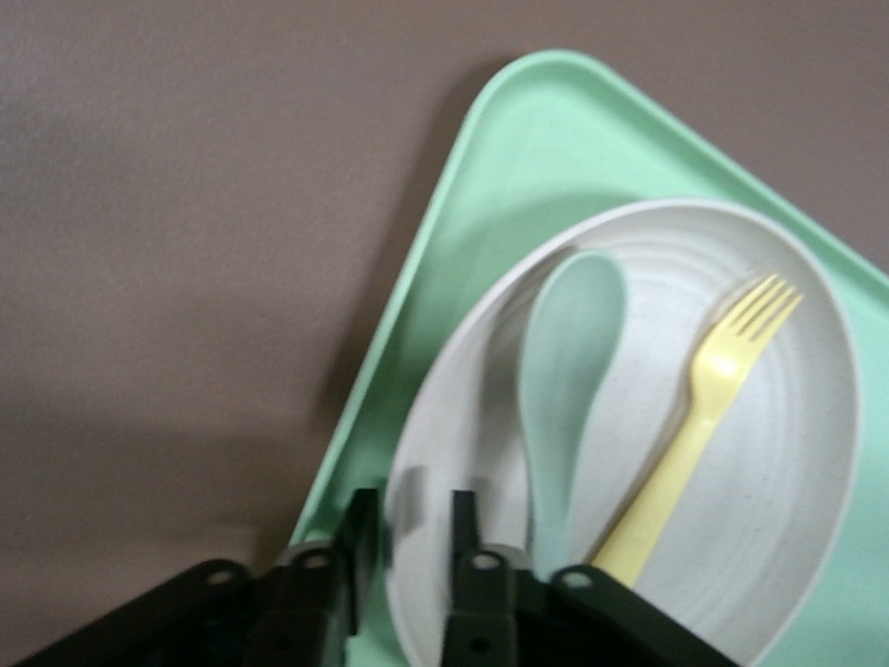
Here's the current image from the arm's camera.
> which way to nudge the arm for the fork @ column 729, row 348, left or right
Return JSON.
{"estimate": "right"}
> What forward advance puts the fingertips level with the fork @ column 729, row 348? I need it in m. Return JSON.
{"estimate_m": 0.034}
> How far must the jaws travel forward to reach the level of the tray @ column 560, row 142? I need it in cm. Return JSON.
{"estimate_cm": 1.9}
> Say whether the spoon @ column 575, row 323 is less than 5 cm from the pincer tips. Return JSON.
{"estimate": false}
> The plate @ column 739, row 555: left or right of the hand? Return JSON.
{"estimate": "right"}
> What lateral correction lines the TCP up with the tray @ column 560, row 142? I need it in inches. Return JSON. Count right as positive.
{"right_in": 1.8}
